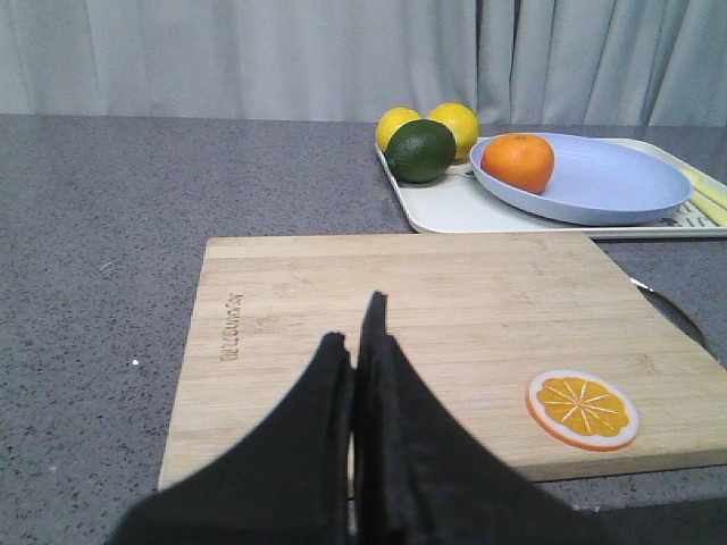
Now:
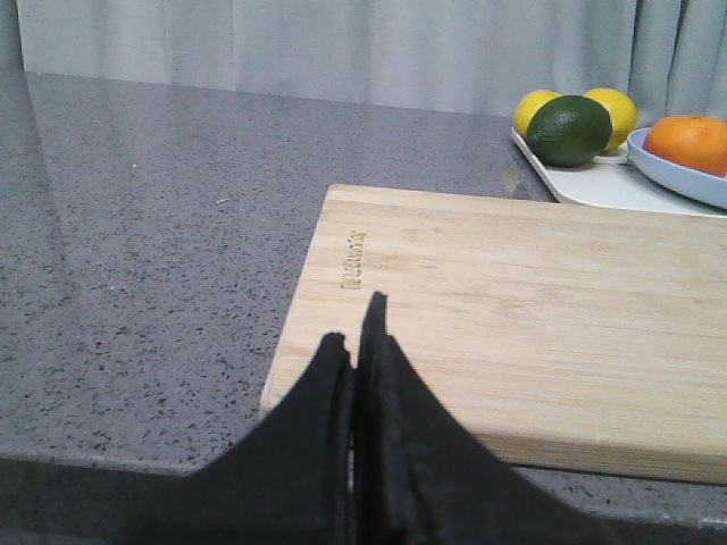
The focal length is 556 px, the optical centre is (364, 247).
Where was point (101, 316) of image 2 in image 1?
[7, 418]
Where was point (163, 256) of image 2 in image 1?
[55, 341]
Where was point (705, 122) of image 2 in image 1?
[527, 142]
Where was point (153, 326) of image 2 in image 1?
[57, 421]
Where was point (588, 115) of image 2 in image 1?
[434, 140]
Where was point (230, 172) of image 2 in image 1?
[110, 227]
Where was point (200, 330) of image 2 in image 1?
[100, 418]
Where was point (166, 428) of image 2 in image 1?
[82, 520]
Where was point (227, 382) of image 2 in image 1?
[129, 466]
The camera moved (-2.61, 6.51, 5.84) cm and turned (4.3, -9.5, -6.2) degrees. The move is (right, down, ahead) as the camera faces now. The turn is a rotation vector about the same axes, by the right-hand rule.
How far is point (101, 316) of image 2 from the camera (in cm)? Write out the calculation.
In image 1: (7, 418)
Lens distortion: small
Corrected for the turn = (7, 418) rotated by (-4.3, 9.5, 6.2) degrees = (103, 415)
Shift in y = 415 − 316 = 99 px
Pixels from centre = 415 − 247 = 168 px
Depth = (focal length × move down − pixels from centre × move ahead) / shift = (556 × 6.51 − 168 × 5.84) / 99 = (3619.56 − 981.12) / 99 = 2638.44 / 99 = 26.7 cm
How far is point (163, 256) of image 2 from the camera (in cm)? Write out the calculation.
In image 1: (55, 341)
Lens distortion: small
Corrected for the turn = (55, 341) rotated by (-4.3, 9.5, 6.2) degrees = (154, 349)
Shift in y = 349 − 256 = 93 px
Pixels from centre = 349 − 247 = 102 px
Depth = (focal length × move down − pixels from centre × move ahead) / shift = (556 × 6.51 − 102 × 5.84) / 93 = (3619.56 − 595.68) / 93 = 3023.88 / 93 = 32.5 cm
